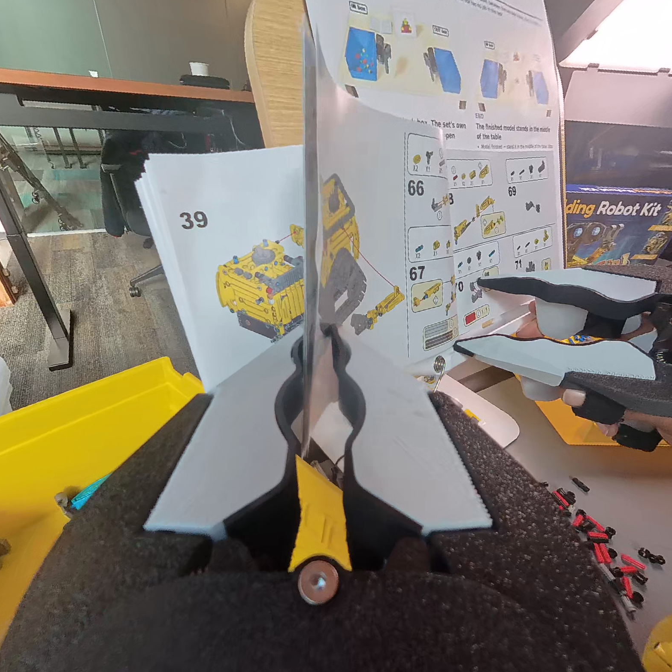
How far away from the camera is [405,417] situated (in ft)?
0.287

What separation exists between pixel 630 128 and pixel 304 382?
0.705 metres

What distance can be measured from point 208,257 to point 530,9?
36.3 centimetres

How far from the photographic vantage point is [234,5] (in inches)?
117.41

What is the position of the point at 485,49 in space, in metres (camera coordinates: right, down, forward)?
(0.110, -0.207, 0.275)

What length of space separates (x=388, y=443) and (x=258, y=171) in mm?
134

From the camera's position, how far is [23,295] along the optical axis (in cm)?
201.9

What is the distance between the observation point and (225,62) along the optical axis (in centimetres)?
309.5

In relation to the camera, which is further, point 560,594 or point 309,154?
point 309,154

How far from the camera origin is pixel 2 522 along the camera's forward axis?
248mm

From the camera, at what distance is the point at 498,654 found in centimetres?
4.2

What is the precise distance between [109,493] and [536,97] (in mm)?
412

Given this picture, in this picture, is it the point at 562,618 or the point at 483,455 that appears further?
the point at 483,455

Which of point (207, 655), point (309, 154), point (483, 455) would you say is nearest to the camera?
point (207, 655)

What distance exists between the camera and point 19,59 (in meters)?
2.474

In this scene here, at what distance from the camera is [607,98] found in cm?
55.3

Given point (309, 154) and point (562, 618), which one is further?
point (309, 154)

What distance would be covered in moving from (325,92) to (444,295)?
0.137 meters

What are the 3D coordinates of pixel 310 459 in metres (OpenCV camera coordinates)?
(-0.026, 0.134, 0.356)

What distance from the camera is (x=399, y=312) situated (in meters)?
0.199

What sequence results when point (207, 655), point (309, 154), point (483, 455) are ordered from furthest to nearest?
point (309, 154)
point (483, 455)
point (207, 655)

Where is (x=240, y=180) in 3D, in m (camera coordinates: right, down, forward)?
(-0.041, -0.065, 0.154)

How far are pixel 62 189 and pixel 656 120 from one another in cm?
371.9
